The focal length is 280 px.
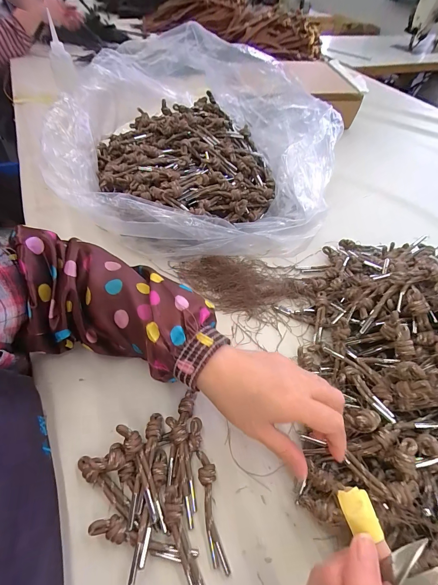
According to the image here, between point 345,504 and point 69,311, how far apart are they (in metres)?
0.283

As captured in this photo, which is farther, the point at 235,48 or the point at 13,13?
the point at 13,13

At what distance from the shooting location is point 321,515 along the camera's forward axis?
23.0 centimetres

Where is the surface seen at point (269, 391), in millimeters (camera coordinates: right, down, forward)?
(41, 81, 226)

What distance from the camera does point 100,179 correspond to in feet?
1.518

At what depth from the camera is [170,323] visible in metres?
0.255

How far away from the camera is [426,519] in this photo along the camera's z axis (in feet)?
0.714

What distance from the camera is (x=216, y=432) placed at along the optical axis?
287 millimetres

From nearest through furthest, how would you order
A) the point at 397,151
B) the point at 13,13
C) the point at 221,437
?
the point at 221,437 → the point at 397,151 → the point at 13,13

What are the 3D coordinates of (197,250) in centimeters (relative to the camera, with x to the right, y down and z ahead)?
(-2.9, -5.8, 38.4)

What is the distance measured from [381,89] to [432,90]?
3.606 ft

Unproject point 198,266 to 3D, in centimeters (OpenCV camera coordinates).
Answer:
(-3.0, -3.9, 41.4)

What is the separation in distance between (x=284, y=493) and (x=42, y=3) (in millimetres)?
1748

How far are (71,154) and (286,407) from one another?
0.479m

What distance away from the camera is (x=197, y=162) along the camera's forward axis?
1.614 ft

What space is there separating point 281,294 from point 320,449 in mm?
191

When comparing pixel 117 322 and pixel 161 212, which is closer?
pixel 117 322

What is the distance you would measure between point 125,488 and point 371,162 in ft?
2.524

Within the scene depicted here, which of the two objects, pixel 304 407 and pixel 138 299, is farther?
pixel 138 299

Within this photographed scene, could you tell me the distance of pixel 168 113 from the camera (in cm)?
59.6

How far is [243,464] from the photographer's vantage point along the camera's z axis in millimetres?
273

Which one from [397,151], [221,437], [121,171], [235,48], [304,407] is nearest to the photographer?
[304,407]

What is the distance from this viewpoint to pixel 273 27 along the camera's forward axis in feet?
3.522
